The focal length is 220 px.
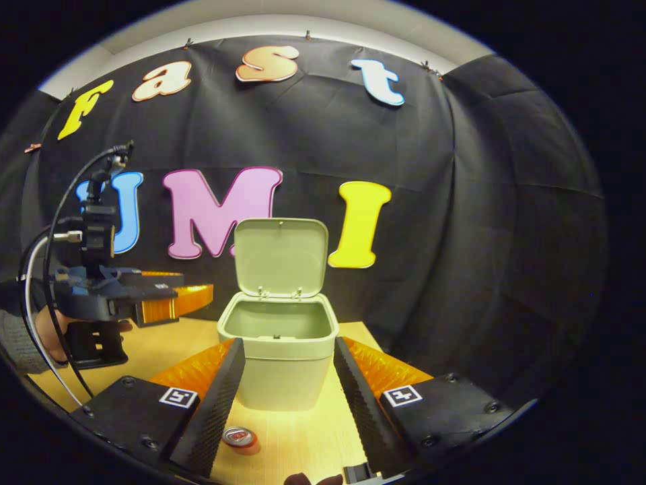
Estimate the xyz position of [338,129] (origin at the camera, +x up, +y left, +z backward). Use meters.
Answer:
(0.372, -0.059, -0.551)

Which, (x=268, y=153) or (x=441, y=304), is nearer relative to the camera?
(x=268, y=153)

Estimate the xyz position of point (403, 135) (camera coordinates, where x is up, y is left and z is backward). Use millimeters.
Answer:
(390, -276, -589)

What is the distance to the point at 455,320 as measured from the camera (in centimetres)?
59.3

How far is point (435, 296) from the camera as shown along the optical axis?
692mm

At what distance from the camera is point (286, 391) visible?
30.4cm

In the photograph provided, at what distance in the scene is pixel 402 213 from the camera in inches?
25.91

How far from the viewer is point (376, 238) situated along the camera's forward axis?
2.197 ft

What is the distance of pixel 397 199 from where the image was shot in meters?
0.640

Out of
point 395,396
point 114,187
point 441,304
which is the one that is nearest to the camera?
point 395,396

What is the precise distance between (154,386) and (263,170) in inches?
22.76

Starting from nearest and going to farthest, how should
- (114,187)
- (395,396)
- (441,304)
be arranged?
(395,396) < (114,187) < (441,304)

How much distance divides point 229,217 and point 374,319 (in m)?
0.688

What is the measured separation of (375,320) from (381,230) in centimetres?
42.9

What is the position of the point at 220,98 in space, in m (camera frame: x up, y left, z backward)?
(0.495, 0.277, -0.449)

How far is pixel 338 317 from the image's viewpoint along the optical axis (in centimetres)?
77.9

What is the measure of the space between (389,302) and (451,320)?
263 mm

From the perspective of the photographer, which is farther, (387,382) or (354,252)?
(354,252)

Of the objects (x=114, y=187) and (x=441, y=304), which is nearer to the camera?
(x=114, y=187)

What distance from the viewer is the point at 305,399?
1.052 feet

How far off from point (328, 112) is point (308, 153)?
16.9 centimetres

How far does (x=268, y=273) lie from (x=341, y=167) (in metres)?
0.385

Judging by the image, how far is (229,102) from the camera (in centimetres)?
46.1
